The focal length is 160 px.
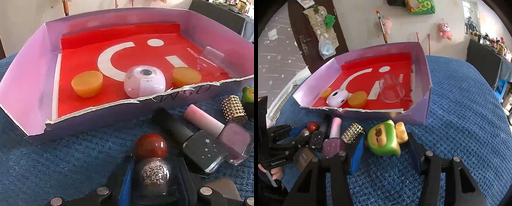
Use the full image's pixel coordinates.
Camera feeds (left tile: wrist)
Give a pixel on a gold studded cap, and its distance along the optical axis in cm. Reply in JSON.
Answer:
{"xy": [234, 109], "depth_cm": 13.9}

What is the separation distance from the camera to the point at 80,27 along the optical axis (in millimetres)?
267

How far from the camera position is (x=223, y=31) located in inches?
8.89

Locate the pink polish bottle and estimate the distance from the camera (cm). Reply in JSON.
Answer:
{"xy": [235, 141], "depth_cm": 11.2}

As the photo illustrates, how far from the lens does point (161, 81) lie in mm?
163

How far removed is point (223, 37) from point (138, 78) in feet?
0.66

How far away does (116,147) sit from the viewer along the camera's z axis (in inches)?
5.27

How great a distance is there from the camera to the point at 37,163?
12.3cm

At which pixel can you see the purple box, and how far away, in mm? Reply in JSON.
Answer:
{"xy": [25, 91], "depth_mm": 145}

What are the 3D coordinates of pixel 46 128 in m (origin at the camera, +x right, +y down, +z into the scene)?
(-0.064, 0.018, 0.110)

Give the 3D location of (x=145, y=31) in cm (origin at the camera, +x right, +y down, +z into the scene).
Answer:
(3.3, -15.2, 30.4)

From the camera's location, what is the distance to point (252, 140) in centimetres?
11.0

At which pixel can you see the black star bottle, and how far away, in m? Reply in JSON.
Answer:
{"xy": [201, 151], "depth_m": 0.107}

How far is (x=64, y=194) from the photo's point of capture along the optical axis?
0.339ft

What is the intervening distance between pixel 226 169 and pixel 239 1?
1.59 metres

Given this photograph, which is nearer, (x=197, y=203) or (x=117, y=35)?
(x=197, y=203)

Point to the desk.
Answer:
(15,175)

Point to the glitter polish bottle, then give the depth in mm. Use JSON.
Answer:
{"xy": [155, 178], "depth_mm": 93}

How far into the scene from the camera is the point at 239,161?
106 mm

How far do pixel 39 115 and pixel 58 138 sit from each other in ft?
0.15

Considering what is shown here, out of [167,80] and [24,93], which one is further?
[167,80]

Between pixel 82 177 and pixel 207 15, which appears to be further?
pixel 207 15

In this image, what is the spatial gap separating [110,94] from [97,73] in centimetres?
3.1
